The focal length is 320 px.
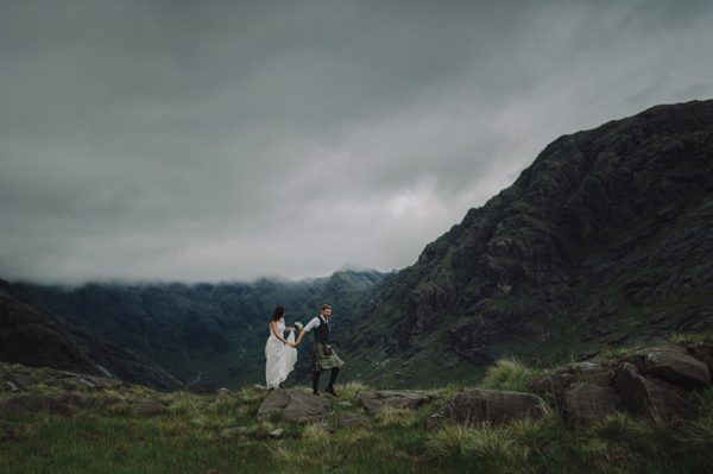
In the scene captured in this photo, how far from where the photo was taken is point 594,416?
7.13 metres

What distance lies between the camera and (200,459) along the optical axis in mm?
7781

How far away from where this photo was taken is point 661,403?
675 cm

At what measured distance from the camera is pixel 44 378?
81.6 ft

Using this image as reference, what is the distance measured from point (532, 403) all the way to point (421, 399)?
5875 millimetres

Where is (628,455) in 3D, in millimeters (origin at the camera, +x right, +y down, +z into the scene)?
(4766, 3838, 5570)

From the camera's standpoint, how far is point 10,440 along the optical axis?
827cm

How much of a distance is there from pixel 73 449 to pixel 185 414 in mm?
6483

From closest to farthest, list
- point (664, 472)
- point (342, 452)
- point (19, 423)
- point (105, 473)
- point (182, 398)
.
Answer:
point (664, 472)
point (105, 473)
point (342, 452)
point (19, 423)
point (182, 398)

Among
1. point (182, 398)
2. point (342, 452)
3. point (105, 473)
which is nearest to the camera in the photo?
point (105, 473)

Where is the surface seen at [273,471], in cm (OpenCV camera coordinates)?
(-176, 499, 677)

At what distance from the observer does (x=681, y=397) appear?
677 centimetres

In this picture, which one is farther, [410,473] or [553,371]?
[553,371]

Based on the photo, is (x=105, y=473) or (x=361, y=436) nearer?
(x=105, y=473)

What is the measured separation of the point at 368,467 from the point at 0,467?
7263 mm

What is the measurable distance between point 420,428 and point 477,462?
12.4 ft

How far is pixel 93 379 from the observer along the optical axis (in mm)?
28078

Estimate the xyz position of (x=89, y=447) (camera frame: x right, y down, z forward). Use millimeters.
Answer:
(-6568, 5178, 7812)

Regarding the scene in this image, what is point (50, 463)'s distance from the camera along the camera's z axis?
21.8 feet

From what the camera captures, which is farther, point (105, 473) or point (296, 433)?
point (296, 433)

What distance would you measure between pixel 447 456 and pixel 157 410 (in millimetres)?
12785

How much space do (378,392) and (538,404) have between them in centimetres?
843

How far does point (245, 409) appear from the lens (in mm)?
13211
